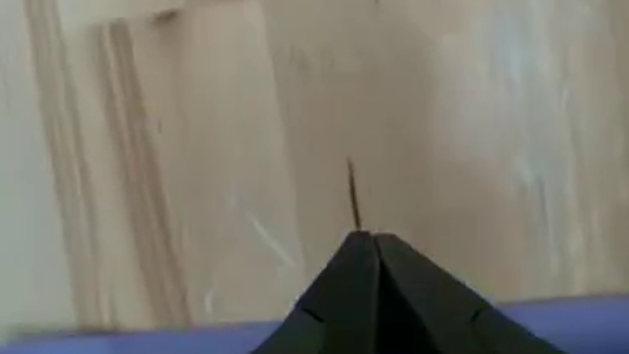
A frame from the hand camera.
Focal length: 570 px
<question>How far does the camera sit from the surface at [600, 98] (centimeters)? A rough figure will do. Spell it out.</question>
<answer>Eleven centimetres</answer>
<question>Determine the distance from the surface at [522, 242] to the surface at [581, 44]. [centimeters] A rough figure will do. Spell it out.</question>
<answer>Four centimetres</answer>
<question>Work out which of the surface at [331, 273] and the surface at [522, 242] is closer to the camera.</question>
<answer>The surface at [331, 273]</answer>
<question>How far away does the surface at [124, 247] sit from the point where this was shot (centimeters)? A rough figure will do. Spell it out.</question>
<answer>Thirteen centimetres</answer>
